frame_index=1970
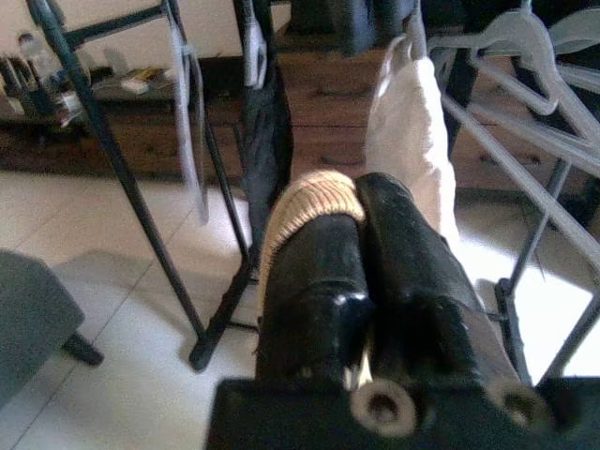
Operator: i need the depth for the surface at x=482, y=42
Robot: About 15.9 inches.
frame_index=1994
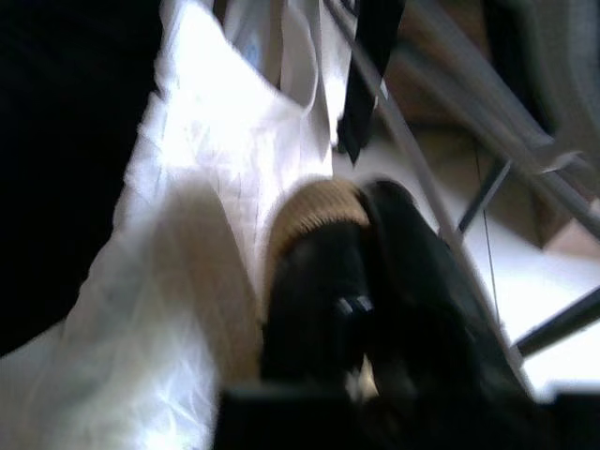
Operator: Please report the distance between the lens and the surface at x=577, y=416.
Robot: About 2.1 inches.
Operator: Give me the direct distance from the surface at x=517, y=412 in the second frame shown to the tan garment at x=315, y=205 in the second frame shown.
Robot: About 1.7 inches.
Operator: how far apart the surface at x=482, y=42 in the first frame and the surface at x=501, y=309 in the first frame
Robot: About 28.3 inches.
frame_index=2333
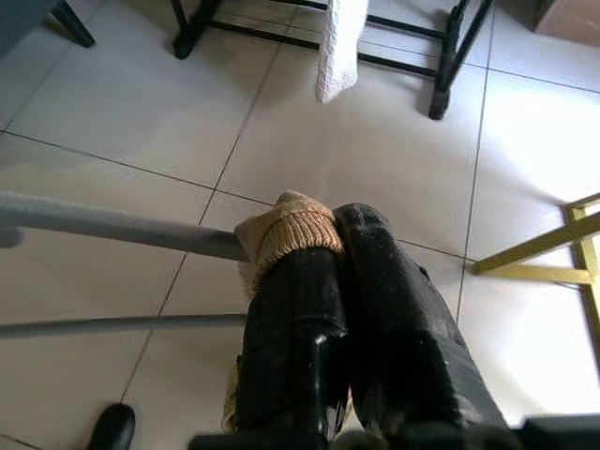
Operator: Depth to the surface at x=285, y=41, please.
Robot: About 39.0 inches.
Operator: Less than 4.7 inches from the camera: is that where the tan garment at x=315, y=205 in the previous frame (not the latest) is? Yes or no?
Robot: Yes.
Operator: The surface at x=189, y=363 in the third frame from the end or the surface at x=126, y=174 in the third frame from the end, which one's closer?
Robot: The surface at x=126, y=174 in the third frame from the end.
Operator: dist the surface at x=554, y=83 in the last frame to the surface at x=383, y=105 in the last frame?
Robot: About 17.8 inches.
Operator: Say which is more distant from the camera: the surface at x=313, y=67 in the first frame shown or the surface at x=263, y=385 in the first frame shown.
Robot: The surface at x=313, y=67 in the first frame shown.
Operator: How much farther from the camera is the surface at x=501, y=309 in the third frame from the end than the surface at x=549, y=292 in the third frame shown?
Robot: 6.3 inches.
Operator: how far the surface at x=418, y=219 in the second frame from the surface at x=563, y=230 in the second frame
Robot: About 34.4 inches.
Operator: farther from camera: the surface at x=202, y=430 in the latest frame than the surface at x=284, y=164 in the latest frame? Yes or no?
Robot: No.
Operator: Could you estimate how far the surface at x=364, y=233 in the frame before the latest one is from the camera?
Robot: About 2.7 inches.
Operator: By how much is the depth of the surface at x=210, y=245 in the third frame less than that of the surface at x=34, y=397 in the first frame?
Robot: 30.4 inches.
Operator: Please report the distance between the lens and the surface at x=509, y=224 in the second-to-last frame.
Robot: About 33.7 inches.
